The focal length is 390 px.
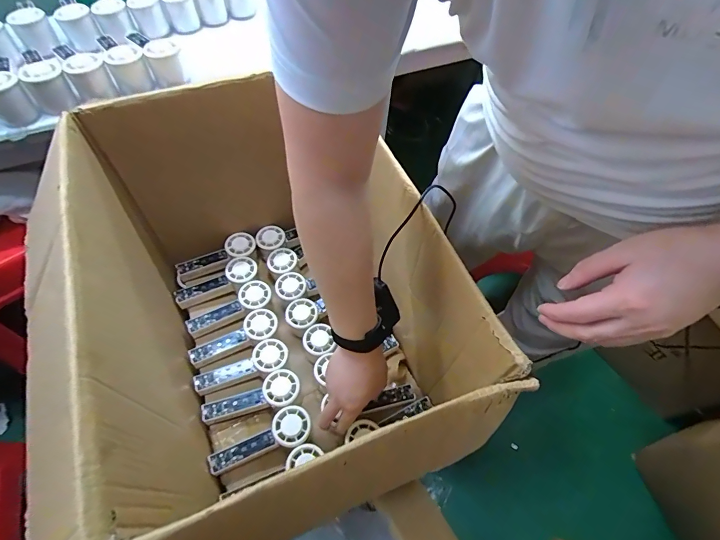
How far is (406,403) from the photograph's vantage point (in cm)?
61.9

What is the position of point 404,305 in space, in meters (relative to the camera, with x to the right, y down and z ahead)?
(0.068, 0.055, 0.599)

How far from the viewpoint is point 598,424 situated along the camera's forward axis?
1.11 metres

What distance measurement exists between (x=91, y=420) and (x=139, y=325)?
24.3 centimetres

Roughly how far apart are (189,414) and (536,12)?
0.60 meters

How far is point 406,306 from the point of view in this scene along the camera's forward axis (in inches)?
23.30

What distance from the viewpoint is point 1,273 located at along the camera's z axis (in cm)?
74.7

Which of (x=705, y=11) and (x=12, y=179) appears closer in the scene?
(x=705, y=11)

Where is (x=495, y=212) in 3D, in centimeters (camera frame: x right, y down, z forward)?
(19.9, -8.4, 57.1)

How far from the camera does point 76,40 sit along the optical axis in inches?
27.88

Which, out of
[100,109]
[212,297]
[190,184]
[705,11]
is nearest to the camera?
[705,11]

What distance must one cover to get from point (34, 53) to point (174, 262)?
43.2cm

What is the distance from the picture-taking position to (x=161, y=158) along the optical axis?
490mm

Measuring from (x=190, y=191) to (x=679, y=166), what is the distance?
562 mm

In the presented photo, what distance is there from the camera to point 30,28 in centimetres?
67.5

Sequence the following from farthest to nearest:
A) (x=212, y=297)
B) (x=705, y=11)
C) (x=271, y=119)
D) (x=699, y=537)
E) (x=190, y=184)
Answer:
(x=699, y=537) → (x=212, y=297) → (x=271, y=119) → (x=190, y=184) → (x=705, y=11)

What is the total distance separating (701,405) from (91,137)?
1.42 metres

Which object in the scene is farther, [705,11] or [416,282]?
[416,282]

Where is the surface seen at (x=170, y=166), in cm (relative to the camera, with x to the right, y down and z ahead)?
(-25.0, -13.6, 51.0)

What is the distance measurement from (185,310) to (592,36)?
70.9 cm

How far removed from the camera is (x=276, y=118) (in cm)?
64.0

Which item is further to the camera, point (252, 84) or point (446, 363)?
point (252, 84)

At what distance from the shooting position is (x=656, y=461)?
1.01 metres
